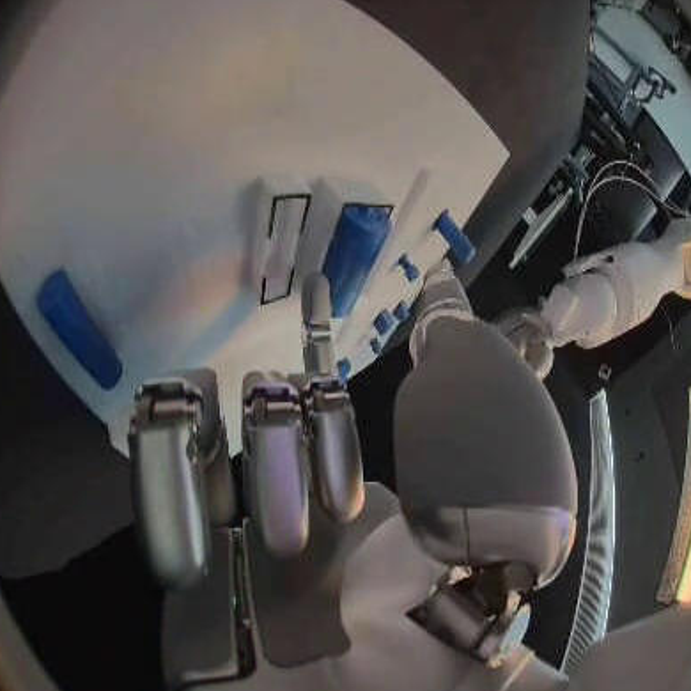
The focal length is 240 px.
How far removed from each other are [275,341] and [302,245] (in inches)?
3.45

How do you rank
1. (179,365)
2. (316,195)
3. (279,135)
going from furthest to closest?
(179,365)
(316,195)
(279,135)

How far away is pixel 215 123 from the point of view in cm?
6.5

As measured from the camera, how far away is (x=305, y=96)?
0.255ft

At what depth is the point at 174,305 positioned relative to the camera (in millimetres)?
104

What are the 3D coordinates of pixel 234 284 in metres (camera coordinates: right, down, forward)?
(-0.063, -0.027, 0.125)

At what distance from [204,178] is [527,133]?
35.3 centimetres

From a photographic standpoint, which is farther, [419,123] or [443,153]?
[443,153]

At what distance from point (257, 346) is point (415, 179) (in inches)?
6.22

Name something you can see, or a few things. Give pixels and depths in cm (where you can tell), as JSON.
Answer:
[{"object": "loose blue bar", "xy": [78, 326]}, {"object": "board", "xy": [158, 156]}, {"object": "blue block", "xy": [358, 256], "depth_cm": 12.8}]

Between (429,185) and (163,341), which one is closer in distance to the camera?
(163,341)

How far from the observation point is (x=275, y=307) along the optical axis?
0.163 meters

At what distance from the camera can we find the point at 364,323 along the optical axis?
0.289 metres

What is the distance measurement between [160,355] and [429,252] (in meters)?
0.271

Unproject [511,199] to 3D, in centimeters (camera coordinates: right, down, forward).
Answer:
(30.1, -21.9, 33.9)

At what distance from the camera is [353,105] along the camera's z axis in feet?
0.300

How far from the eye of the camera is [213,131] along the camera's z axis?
0.220 feet

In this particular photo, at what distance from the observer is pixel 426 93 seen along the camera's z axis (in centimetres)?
10.4
